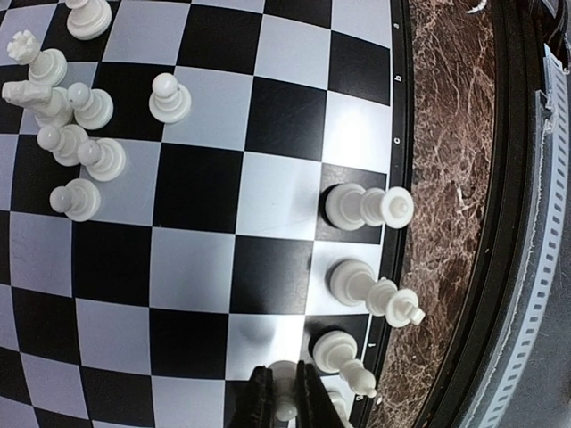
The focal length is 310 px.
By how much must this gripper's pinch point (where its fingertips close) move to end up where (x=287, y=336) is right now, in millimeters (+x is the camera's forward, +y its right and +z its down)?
(29, 2, -3)

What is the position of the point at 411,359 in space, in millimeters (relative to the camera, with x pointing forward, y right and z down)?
(159, 81, 87)

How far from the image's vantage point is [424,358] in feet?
0.529

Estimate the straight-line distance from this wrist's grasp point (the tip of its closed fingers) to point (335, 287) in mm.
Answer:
42

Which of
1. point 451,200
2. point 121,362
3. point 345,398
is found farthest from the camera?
point 451,200

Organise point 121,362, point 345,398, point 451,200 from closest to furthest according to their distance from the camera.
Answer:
point 121,362, point 345,398, point 451,200

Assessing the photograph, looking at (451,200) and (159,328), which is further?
(451,200)

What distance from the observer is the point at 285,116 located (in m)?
0.117

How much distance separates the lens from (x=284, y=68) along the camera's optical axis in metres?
0.116

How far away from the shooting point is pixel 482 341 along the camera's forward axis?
0.174 meters

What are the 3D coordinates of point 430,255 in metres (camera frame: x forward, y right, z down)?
(0.157, 0.086, 0.023)

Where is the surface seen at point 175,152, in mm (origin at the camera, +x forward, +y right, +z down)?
(108, -38, -23)

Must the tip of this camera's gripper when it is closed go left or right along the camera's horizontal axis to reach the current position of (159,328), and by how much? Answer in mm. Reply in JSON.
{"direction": "left", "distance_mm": 49}

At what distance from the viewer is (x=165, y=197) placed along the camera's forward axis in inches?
4.24

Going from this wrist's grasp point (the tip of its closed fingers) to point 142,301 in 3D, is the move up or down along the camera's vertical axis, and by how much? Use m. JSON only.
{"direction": "up", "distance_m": 0.021}

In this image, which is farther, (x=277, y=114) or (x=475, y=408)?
(x=475, y=408)

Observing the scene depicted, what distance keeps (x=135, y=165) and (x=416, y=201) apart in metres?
0.136

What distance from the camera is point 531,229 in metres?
0.177

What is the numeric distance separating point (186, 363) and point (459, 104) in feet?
0.668

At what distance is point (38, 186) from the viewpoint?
95mm

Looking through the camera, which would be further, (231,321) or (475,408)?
(475,408)

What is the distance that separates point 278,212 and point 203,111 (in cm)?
4.9

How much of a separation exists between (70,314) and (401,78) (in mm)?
181

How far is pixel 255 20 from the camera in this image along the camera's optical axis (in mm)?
112

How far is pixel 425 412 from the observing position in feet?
0.545

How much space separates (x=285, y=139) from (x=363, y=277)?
62 mm

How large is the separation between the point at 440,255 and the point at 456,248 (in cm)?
1.4
